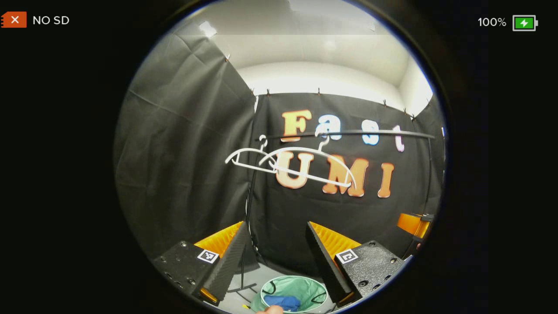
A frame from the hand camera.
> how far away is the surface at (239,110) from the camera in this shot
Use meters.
1.028
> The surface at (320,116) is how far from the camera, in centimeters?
107.0
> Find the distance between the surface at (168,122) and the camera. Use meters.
0.486
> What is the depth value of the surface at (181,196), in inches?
23.5
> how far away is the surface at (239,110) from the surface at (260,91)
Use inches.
19.5
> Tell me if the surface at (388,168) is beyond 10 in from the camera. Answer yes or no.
Yes
